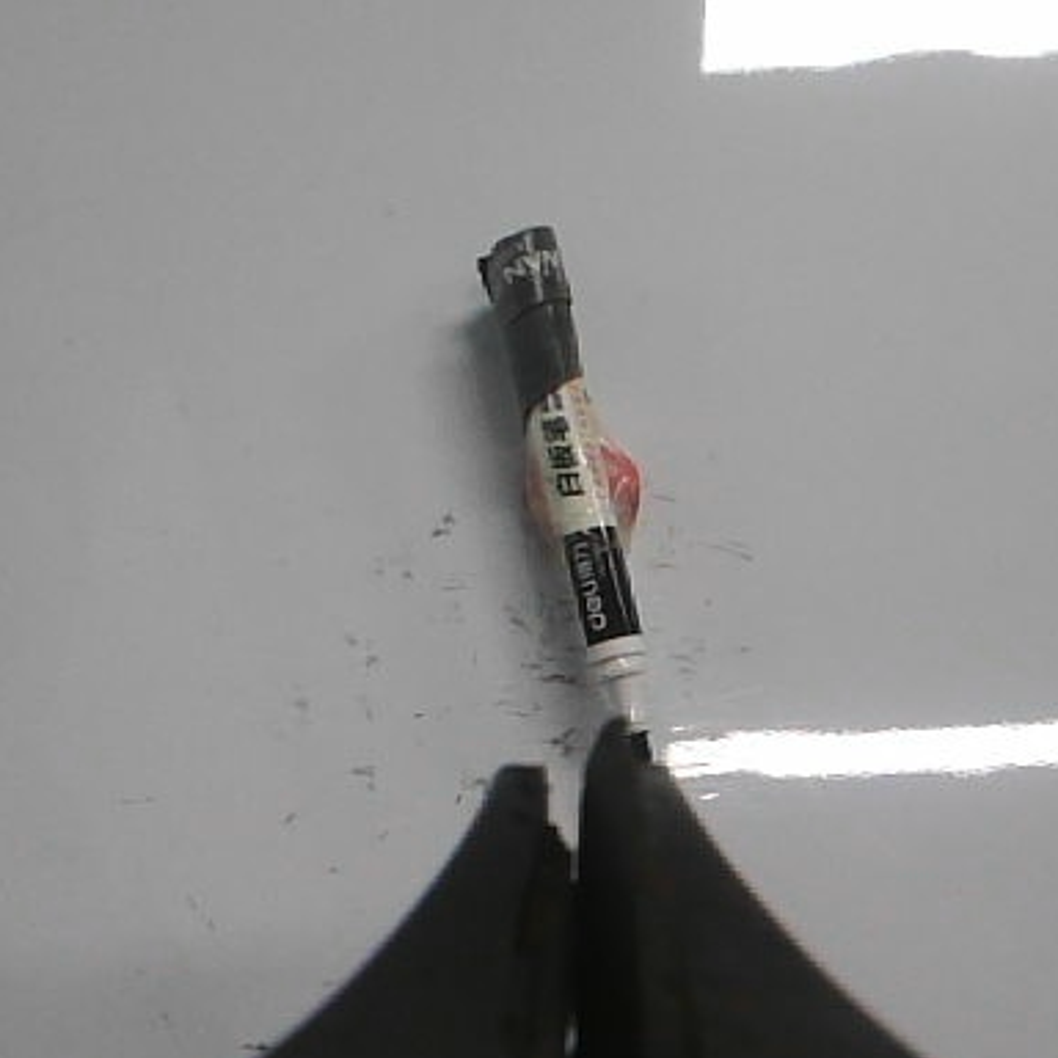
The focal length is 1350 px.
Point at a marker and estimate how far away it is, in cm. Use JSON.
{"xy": [582, 478], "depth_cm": 33.0}
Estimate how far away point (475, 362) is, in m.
0.362
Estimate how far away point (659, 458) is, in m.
0.358
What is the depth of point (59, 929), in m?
0.332
